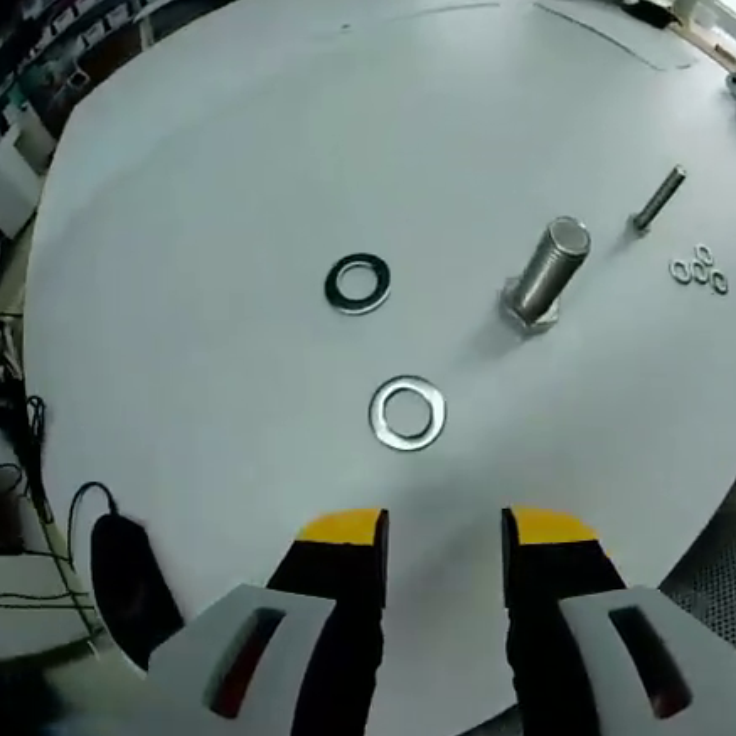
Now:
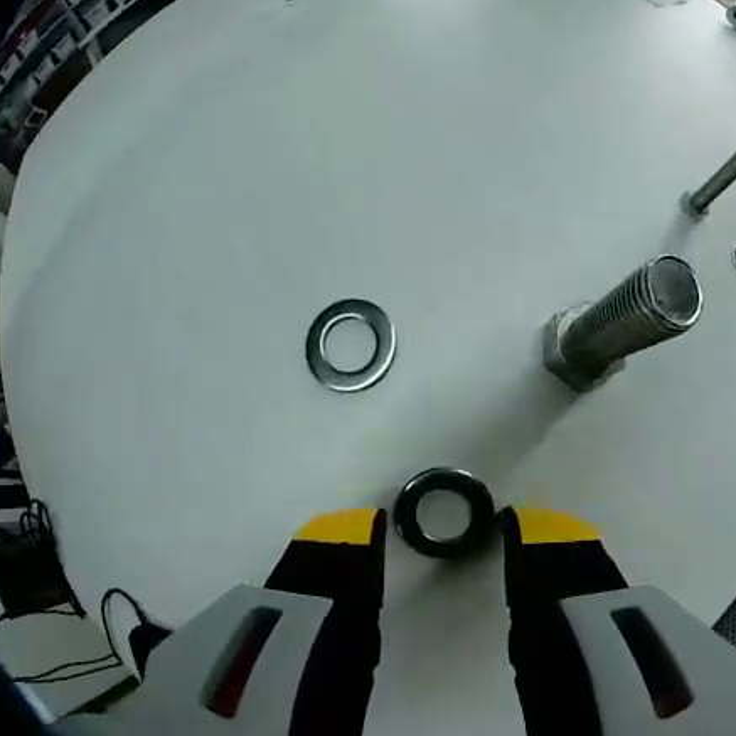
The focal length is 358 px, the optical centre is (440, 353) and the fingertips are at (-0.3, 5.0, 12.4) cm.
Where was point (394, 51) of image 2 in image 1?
[424, 86]
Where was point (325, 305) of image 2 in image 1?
[344, 255]
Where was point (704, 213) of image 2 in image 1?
[646, 230]
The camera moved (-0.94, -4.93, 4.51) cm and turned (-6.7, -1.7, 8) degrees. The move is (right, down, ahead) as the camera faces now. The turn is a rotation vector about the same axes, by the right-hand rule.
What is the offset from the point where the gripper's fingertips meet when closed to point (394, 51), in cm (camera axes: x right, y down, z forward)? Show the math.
Match in image 1: (424, 86)
Lens distortion: too large to triangulate
Depth ≈ 17.0 cm
Right of the camera ≈ -3.0 cm
Down from the camera ≈ -19.8 cm
Offset = (right, down, depth) - fingertips = (-3.0, -19.8, 17.0) - (-0.3, 5.0, 12.4) = (-2.7, -24.8, 4.6) cm
Would closing now pinch that exact spot? no
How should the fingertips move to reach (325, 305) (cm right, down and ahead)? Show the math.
Match in image 1: (344, 255)
Lens distortion: small
Corrected for the turn = (344, 255) rotated by (6.7, 1.7, -8) degrees = (336, 224)
Parallax in y = 224 - 305 = -81 px
Pixels from centre = 224 - 353 = -129 px
Depth = (focal length × move down - pixels from centre × move ahead) / parallax = (358 × (-4.93) - (-129) × 4.51) / (-81) = (-1764.94 - (-581.79)) / (-81) = -1183.15 / (-81) = 14.6 cm
Right of the camera ≈ -4.9 cm
Down from the camera ≈ -2.1 cm
Offset = (right, down, depth) - fingertips = (-4.9, -2.1, 14.6) - (-0.3, 5.0, 12.4) = (-4.6, -7.1, 2.2) cm
Would closing now pinch that exact spot? no
